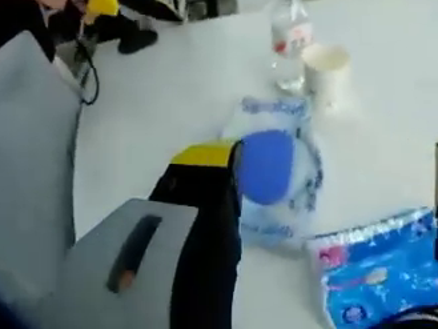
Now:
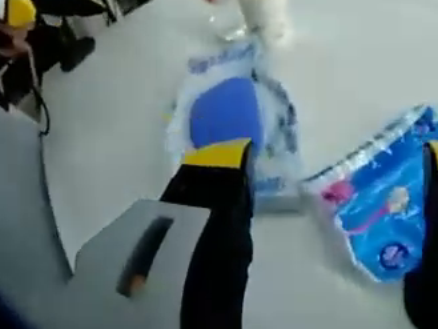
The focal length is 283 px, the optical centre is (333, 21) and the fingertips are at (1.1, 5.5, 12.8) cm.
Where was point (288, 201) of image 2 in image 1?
[291, 249]
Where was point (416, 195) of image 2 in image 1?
[392, 276]
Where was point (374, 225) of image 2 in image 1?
[350, 289]
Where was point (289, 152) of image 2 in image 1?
[306, 210]
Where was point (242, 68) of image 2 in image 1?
[290, 124]
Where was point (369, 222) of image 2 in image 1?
[347, 285]
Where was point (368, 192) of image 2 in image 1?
[357, 264]
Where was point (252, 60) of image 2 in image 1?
[300, 119]
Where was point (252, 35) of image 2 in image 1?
[306, 95]
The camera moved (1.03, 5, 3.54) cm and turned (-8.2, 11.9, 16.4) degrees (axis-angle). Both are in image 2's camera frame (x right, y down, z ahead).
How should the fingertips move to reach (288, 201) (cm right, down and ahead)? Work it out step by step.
In image 1: (291, 249)
Lens distortion: too large to triangulate
Depth ≈ 17.0 cm
Right of the camera ≈ -3.2 cm
Down from the camera ≈ 12.9 cm
Offset = (right, down, depth) - fingertips = (-3.2, 12.9, 17.0) - (1.1, 5.5, 12.8) = (-4.3, 7.4, 4.2) cm
Between the fingers? no
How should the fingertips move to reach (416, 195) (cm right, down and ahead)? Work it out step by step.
In image 1: (392, 276)
Lens distortion: too large to triangulate
Depth ≈ 15.6 cm
Right of the camera ≈ 5.5 cm
Down from the camera ≈ 11.5 cm
Offset = (right, down, depth) - fingertips = (5.5, 11.5, 15.6) - (1.1, 5.5, 12.8) = (4.4, 6.0, 2.8) cm
Between the fingers? no
